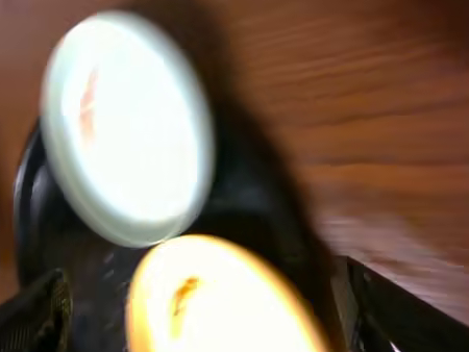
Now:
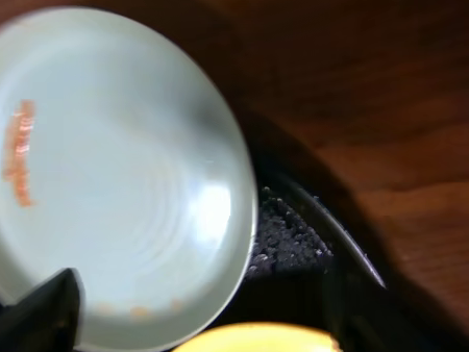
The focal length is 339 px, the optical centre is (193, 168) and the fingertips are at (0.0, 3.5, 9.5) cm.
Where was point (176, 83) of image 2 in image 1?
[169, 77]
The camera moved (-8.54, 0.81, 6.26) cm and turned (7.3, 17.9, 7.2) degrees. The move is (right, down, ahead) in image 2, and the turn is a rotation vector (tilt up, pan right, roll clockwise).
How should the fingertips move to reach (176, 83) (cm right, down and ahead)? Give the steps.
In image 1: (169, 77)
Lens distortion: small
Corrected for the turn = (169, 77) rotated by (-7.3, -17.9, -7.2) degrees = (49, 128)
Disparity in x = 49 - 176 = -127 px
Pixels from centre = 49 - 193 = -144 px
Depth = (focal length * move right - pixels from centre * move ahead) / disparity = (339 * (-8.54) - (-144) * 6.26) / (-127) = (-2895.06 - (-901.44)) / (-127) = -1993.62 / (-127) = 15.7 cm
Right of the camera = (x - centre x) * depth / focal length = (176 - 193) * 15.7 / 339 = -0.8 cm
Down from the camera = (y - centre y) * depth / focal length = (83 - 168) * 15.7 / 339 = -3.9 cm
From the fingertips = (right, down, depth) - fingertips = (-0.8, -3.9, 15.7) - (0.0, 3.5, 9.5) = (-0.8, -7.4, 6.2) cm
If I closed now, would that point be between the fingertips? no
